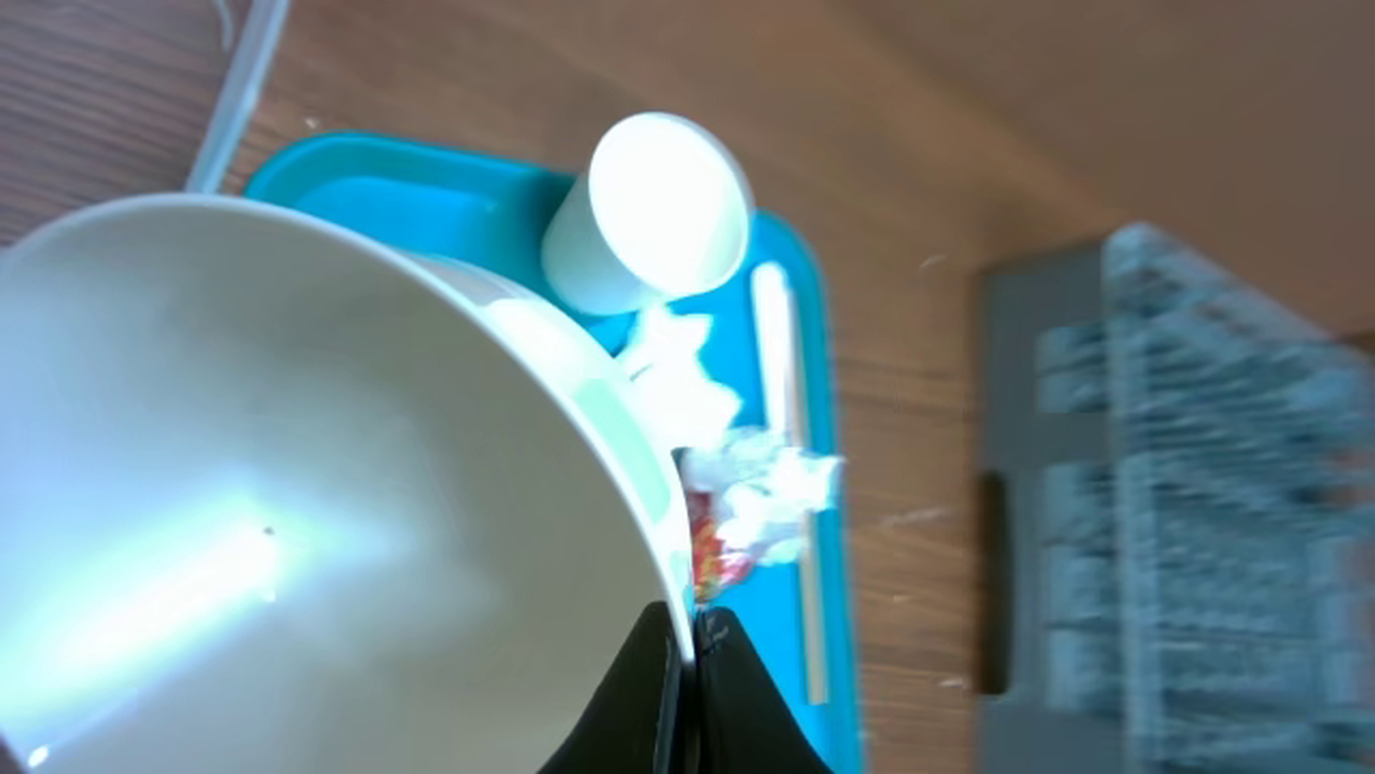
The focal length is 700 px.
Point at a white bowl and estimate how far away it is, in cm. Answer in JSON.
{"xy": [346, 523], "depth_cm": 14.7}
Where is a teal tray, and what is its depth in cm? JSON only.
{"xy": [460, 205], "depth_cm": 32.4}
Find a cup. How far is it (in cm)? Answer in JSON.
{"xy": [647, 237], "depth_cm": 31.3}
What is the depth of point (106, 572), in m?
0.12
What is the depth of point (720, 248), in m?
0.32
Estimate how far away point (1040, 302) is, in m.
0.50
